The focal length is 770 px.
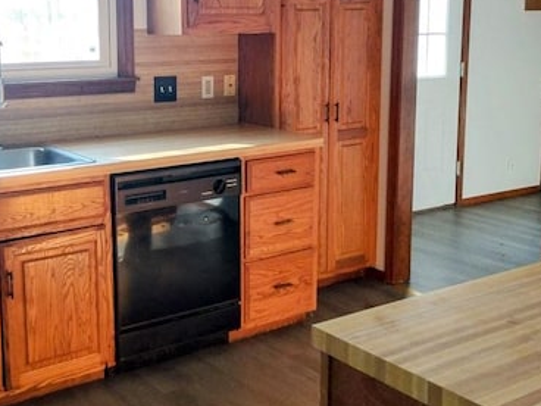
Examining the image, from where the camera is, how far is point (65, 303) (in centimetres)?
279

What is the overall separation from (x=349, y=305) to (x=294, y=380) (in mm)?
921

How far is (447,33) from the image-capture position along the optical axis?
5547 mm

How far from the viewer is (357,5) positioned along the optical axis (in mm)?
3912

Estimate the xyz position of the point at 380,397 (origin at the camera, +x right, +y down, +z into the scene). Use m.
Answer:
(0.17, 0.30, 1.23)

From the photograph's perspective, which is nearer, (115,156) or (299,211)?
(115,156)

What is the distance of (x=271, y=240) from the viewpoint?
3411 mm

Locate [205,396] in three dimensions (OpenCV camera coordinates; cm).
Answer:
(-25, 73, 292)

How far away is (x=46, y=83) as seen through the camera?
318 centimetres

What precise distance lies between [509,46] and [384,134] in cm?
232

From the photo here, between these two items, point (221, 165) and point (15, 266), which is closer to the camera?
point (15, 266)

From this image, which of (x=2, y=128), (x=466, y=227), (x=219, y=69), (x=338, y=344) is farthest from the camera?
(x=466, y=227)

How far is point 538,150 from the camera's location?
640 cm

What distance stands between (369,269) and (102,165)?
201cm

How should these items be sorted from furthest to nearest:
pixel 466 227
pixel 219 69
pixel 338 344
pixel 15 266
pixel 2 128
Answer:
pixel 466 227
pixel 219 69
pixel 2 128
pixel 15 266
pixel 338 344

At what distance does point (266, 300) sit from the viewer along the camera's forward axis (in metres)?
3.46

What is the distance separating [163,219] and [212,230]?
26 cm

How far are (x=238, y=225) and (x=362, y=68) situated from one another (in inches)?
49.1

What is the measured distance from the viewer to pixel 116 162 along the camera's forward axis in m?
2.81

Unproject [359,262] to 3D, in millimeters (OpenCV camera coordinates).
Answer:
(478, 320, 4260)

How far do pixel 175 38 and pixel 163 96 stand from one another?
0.91 ft

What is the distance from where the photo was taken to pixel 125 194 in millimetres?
2850

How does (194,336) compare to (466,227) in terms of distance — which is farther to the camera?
(466,227)
